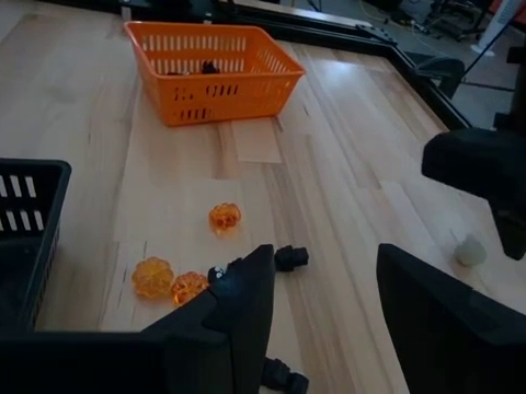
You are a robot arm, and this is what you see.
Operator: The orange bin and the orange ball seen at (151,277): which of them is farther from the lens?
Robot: The more distant is the orange bin.
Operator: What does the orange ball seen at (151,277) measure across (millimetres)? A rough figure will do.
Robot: I'd put it at 23mm.
